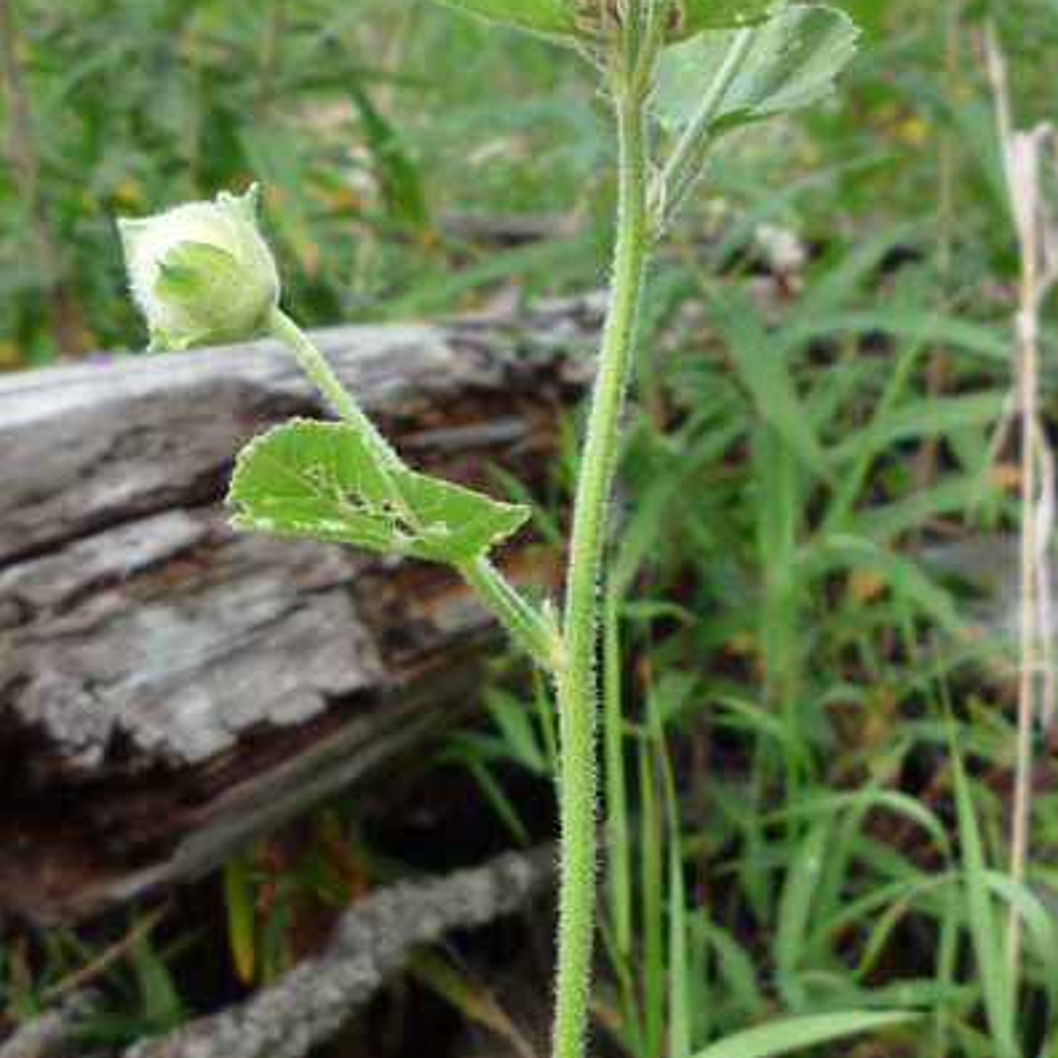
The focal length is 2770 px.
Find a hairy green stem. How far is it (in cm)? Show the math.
Position in the image: (695, 137)
Endpoints: (653, 236), (749, 28)
Apparent size = √((749 - 653)² + (236 - 28)²) = 229 px
Physical size ≈ 2.3 cm
Distance = focal length · physical size / apparent size = 2770 · 2.3 / 229 = 27.8 cm
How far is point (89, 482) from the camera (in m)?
0.473
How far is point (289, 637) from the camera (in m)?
0.492
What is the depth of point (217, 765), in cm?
47.0
